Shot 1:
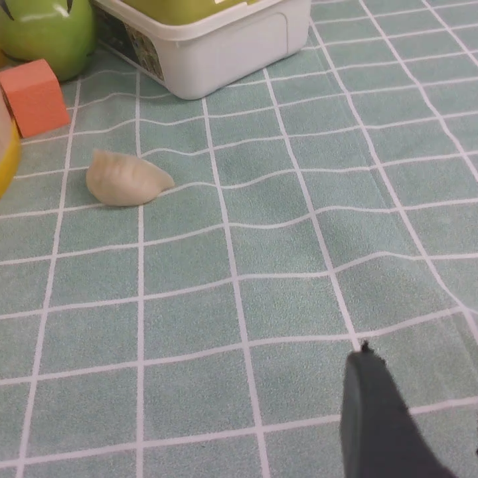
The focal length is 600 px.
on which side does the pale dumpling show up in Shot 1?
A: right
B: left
B
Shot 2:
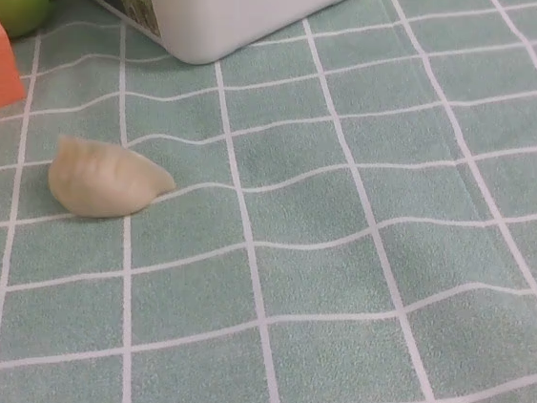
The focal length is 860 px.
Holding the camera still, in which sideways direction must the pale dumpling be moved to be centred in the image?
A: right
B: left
A
